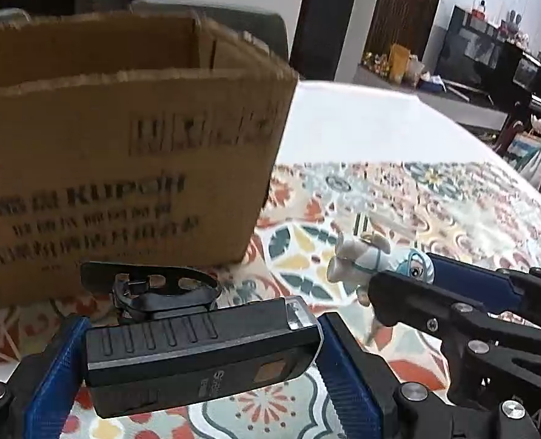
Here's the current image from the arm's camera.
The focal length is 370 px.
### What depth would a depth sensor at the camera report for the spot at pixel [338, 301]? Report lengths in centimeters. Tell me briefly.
Estimated at 27.7 cm.

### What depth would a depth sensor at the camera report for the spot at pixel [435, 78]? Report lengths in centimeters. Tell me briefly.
Estimated at 263.3 cm.

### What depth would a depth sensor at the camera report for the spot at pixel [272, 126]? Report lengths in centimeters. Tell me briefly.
Estimated at 20.3 cm.

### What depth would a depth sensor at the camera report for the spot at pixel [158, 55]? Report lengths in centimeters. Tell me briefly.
Estimated at 27.8 cm.

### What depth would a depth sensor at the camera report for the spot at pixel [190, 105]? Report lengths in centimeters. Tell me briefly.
Estimated at 16.8 cm.

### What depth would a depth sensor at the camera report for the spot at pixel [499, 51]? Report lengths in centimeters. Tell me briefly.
Estimated at 293.0 cm.

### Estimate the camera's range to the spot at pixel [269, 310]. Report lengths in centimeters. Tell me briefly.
Maybe 11.2 cm.

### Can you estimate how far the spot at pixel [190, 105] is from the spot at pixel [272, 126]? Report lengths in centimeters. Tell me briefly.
About 5.2 cm.

